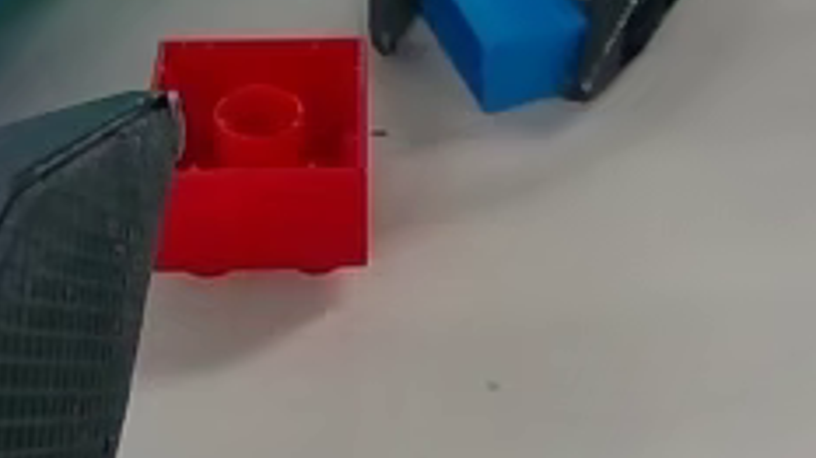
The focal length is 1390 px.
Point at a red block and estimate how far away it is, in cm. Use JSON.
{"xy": [274, 169], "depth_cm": 18.4}
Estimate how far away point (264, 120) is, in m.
0.20
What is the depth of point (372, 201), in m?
0.21
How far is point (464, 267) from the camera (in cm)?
20.6
